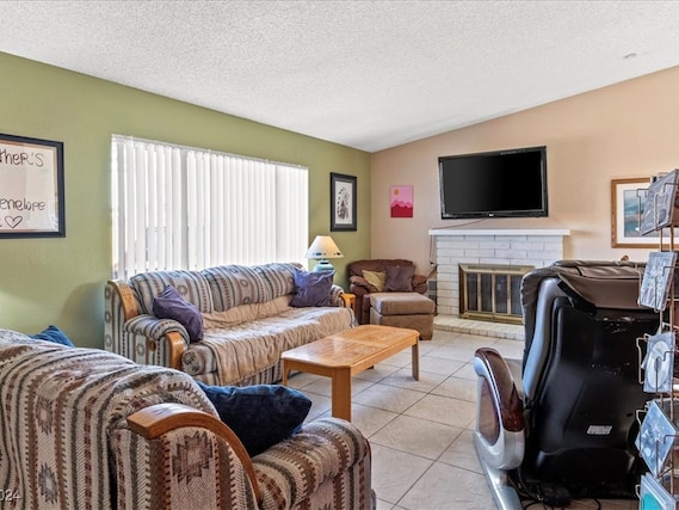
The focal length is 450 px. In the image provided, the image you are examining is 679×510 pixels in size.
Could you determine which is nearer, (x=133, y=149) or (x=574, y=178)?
(x=133, y=149)

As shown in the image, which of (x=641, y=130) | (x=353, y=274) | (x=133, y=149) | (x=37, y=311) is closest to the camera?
(x=37, y=311)

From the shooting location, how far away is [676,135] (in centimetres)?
486

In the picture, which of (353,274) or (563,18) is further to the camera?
(353,274)

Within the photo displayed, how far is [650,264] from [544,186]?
14.4ft

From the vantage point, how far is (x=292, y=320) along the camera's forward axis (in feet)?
13.2

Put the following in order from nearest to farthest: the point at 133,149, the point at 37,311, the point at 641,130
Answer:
the point at 37,311 → the point at 133,149 → the point at 641,130

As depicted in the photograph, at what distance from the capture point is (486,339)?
5.27 metres

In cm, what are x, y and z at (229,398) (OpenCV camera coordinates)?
(-31, 41, 129)

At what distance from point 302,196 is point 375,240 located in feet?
5.66

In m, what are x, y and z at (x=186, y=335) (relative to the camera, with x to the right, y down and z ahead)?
(-1.05, 0.55, 3.09)

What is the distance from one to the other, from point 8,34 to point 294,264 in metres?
3.13

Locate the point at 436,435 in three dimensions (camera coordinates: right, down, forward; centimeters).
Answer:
(59, 110, 277)

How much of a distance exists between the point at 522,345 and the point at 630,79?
318cm

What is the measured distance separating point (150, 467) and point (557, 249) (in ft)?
17.8

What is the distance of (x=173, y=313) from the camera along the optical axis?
10.3 ft

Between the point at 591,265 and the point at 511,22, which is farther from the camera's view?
the point at 511,22

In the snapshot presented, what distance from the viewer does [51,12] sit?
8.02 feet

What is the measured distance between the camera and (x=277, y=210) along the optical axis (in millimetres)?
5099

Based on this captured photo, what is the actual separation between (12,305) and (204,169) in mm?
1923

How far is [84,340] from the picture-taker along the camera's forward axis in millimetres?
3340

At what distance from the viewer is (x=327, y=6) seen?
2742 mm

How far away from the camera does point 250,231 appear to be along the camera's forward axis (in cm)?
471
